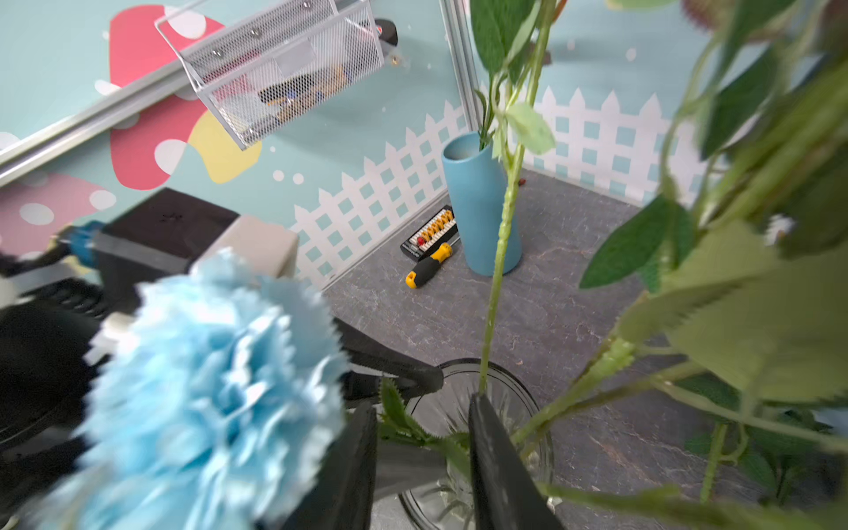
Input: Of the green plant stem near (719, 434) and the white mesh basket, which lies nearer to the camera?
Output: green plant stem
